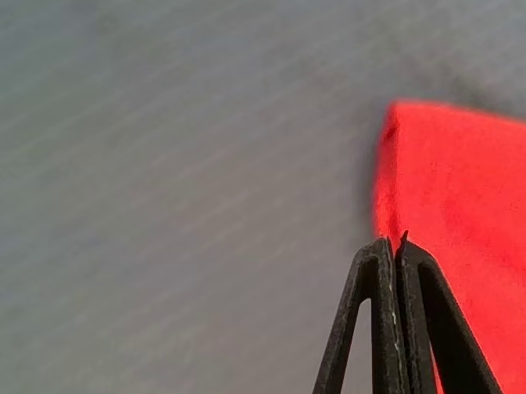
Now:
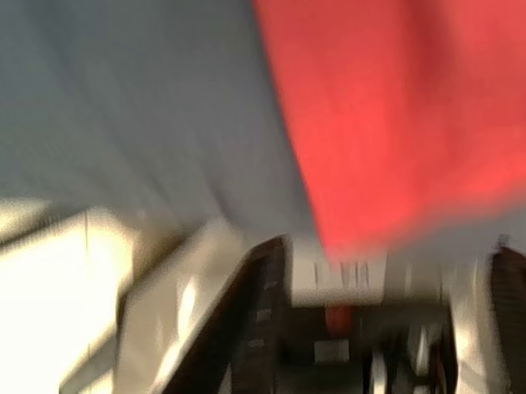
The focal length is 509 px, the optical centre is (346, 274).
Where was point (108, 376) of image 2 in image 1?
out of view
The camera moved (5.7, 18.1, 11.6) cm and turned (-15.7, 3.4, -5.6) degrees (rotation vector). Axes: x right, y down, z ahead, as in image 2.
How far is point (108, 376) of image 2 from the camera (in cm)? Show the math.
In image 1: out of view, so can't triangulate
Depth ≈ 55.3 cm
